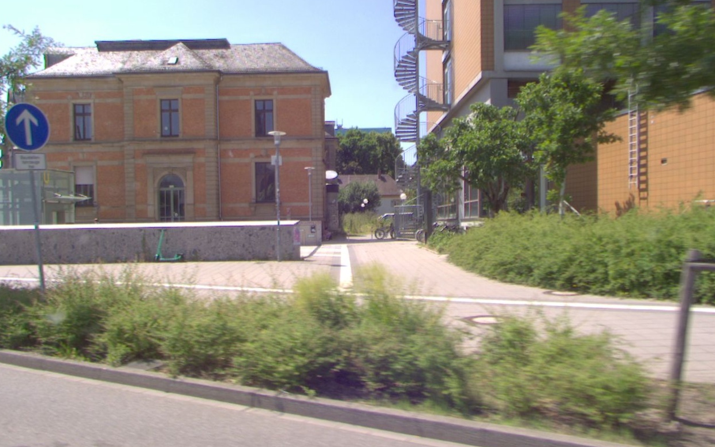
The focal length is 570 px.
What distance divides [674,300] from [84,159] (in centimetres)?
3739

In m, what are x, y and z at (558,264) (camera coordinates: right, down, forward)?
(3.81, 0.75, 10.89)

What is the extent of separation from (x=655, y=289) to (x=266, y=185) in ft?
101

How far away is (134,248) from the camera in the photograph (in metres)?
20.0

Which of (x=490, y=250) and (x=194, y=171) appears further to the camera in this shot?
(x=194, y=171)

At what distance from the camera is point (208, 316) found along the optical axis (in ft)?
22.2

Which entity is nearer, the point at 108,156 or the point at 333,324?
the point at 333,324

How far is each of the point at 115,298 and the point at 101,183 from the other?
111 ft

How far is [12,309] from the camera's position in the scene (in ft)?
23.9

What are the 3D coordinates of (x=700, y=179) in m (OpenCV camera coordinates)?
(10.72, -1.32, 18.10)

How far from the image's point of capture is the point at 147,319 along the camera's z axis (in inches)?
253

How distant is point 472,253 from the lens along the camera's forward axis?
1516cm

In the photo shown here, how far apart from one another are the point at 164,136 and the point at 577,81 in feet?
118

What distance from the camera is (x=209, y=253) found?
1968 cm

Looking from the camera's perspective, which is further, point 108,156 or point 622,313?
point 108,156

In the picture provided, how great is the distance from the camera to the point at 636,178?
21.3 meters

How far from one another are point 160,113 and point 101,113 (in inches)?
169

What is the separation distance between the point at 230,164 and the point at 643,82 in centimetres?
3552

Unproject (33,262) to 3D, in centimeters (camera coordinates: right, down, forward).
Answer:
(-1191, 138, 2047)

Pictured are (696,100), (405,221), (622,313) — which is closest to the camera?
(696,100)

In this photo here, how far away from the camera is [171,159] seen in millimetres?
37113

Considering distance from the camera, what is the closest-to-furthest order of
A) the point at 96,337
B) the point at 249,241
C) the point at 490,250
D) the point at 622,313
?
the point at 96,337, the point at 622,313, the point at 490,250, the point at 249,241

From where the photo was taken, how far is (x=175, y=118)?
43.3 meters
